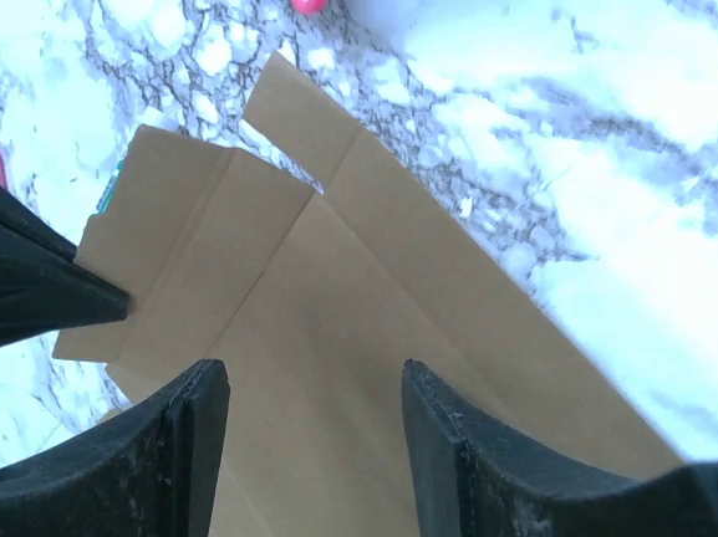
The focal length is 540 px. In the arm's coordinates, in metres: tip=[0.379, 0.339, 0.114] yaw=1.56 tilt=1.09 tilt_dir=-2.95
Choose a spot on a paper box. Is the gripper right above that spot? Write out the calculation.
Paper box: pixel (311, 286)
Spot straight below the gripper: (372, 376)
Error right in the picture ≈ -0.019 m
Error up in the picture ≈ 0.034 m
Picture right, in the arm's axes = (cos(yaw), sin(yaw)) = (cos(1.56), sin(1.56)) = (0.011, 1.000)
Picture up, in the arm's axes = (-sin(yaw), cos(yaw)) = (-1.000, 0.011)
Move = error right × picture right + error up × picture up = -0.019 × (0.011, 1.000) + 0.034 × (-1.000, 0.011) = (-0.034, -0.019) m
Target = tip + move = (0.379, 0.339) + (-0.034, -0.019) = (0.345, 0.320) m
Length of the move = √((-0.034)² + (-0.019)²) = 0.039 m
Lined up (within 0.02 m)? 0.039 ≥ 0.02, so no
